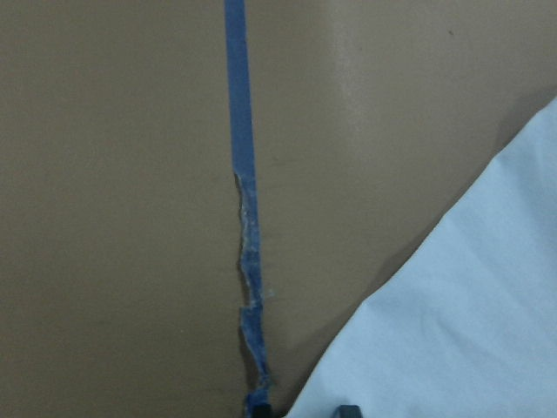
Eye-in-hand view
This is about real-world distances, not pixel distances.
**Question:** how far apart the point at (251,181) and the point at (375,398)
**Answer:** 10.4 centimetres

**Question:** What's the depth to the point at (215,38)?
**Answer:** 19.4 centimetres

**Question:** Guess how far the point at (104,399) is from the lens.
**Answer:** 14.6 centimetres

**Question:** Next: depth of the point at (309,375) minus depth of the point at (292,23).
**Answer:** -4.3 centimetres

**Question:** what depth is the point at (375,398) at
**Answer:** 16.4 centimetres

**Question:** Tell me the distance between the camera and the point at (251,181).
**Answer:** 17.9 centimetres

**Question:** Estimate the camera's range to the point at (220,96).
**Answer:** 18.7 centimetres

